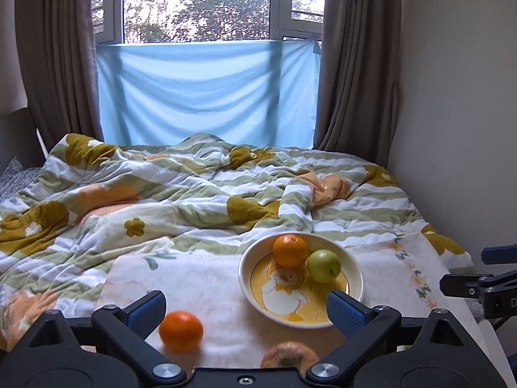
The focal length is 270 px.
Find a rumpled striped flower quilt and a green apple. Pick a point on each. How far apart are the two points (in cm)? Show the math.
Rumpled striped flower quilt: pixel (138, 204), depth ≈ 83.3 cm
Green apple: pixel (323, 266), depth ≈ 39.2 cm
Difference in the image plane ≈ 49.3 cm
Depth difference = 83.3 - 39.2 = 44.1 cm
Straight-line distance = √(difference in the image plane² + depth difference²) = √(49.3² + 44.1²) = 66.1 cm
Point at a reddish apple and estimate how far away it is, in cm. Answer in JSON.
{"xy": [289, 355], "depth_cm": 26.8}
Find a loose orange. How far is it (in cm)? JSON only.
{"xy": [181, 331], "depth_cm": 30.8}
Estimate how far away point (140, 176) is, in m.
0.904
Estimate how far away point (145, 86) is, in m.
1.304
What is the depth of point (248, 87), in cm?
136.6
